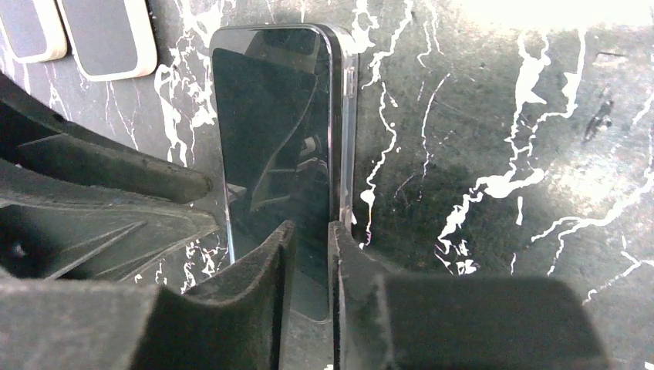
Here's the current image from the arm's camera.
**Is the phone @ (282, 65) leftward or rightward of the gripper?
A) left
B) right**
A

**How far must you still advance to be level with the phone @ (282, 65)?
A) 8 centimeters
B) 5 centimeters**
B

